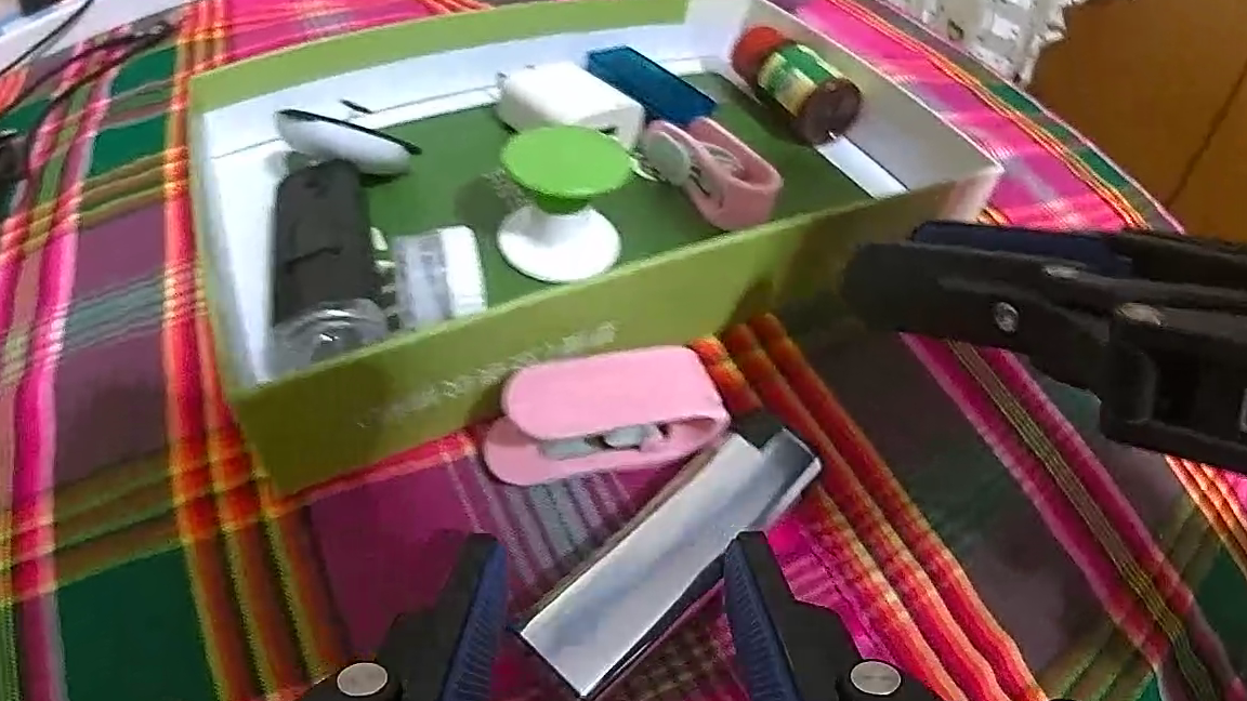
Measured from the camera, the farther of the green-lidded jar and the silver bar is the green-lidded jar.
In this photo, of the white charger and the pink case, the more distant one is the white charger.
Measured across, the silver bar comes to 19 mm.
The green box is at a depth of 131 mm.
